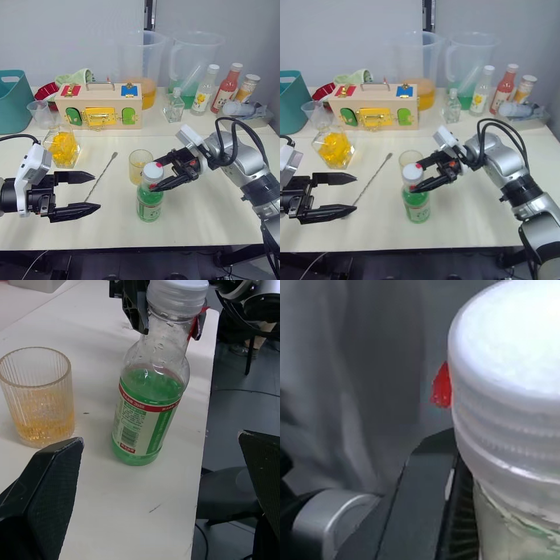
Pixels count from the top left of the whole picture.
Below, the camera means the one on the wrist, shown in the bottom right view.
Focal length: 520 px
Input: What's the distance from my viewpoint to the spot at pixel (x=359, y=300), in cm? Digits only.
Output: 77.5
Input: How far back from the spot at pixel (x=547, y=425) is the spot at pixel (x=315, y=544) along the optical axis, in cm? Digits only.
Output: 39.9
Input: How far does the camera sit from the spot at pixel (x=502, y=492), in cm? Digits only.
Output: 6.5
Input: Straight-line distance, the spot at pixel (x=502, y=492) to the spot at pixel (x=461, y=481), in cm? Digits only.
Output: 0.8
Input: depth of the spot at pixel (x=461, y=481)
[cm] Digits only.
Output: 7.1
